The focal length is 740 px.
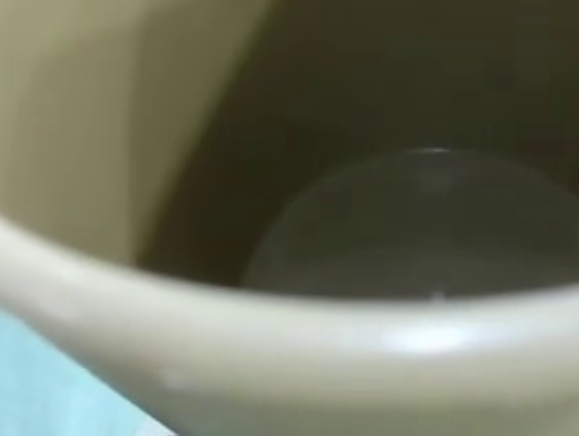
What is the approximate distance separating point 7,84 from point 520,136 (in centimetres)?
10.2

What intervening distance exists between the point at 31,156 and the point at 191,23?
0.126 ft

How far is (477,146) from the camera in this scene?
15.4cm

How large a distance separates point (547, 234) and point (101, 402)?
5.16 inches

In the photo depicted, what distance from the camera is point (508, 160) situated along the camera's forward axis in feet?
0.50

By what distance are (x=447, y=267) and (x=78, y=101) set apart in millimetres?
80

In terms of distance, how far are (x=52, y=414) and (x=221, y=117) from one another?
117mm

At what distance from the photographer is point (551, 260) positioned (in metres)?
0.14

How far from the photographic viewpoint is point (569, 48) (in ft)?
0.40

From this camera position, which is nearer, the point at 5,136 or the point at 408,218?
the point at 5,136

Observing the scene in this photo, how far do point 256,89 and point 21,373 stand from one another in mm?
125

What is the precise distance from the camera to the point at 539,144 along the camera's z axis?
0.476 feet

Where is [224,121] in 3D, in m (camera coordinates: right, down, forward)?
(-0.012, -0.017, 0.132)

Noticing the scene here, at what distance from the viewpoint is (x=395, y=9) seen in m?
0.13

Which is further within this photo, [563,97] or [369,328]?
[563,97]

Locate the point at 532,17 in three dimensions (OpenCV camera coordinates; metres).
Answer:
(0.042, -0.035, 0.122)

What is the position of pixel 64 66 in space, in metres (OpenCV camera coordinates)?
(-0.031, -0.020, 0.098)

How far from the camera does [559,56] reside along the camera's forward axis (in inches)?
4.92

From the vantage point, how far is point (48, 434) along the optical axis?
0.20 metres

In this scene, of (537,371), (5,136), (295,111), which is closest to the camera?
(537,371)

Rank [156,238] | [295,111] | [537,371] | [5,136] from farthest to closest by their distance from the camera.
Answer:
[295,111] > [156,238] > [5,136] > [537,371]

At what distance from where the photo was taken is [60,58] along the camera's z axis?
0.10 metres

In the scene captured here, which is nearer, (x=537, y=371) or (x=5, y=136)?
(x=537, y=371)
